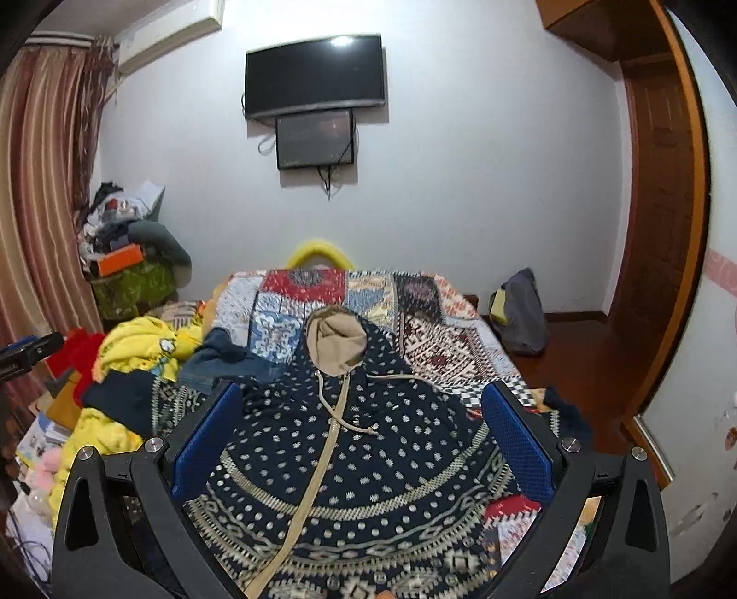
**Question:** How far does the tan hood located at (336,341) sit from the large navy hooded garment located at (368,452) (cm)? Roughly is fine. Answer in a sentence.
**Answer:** The direct distance between the large navy hooded garment located at (368,452) and the tan hood located at (336,341) works out to 26 cm.

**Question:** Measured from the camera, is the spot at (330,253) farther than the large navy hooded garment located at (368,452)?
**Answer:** yes

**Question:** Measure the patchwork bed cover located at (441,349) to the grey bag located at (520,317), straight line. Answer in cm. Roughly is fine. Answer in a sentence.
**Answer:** The distance from the patchwork bed cover located at (441,349) to the grey bag located at (520,317) is 99 cm.

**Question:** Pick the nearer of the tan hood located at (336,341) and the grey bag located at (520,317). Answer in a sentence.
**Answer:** Between the grey bag located at (520,317) and the tan hood located at (336,341), the nearer to the camera turns out to be the tan hood.

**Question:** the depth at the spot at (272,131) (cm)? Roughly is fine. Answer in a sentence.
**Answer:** The distance from the camera to the spot at (272,131) is 125 cm.

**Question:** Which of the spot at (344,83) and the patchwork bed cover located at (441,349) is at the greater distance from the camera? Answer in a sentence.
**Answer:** Checking the spot at (344,83) against the patchwork bed cover located at (441,349), the farther from the camera turns out to be the spot at (344,83).

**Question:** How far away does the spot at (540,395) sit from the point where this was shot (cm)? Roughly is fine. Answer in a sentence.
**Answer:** The z-distance from the camera to the spot at (540,395) is 44 cm.

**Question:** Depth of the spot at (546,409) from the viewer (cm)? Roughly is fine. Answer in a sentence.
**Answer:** The camera sees the spot at (546,409) at a depth of 40 cm.

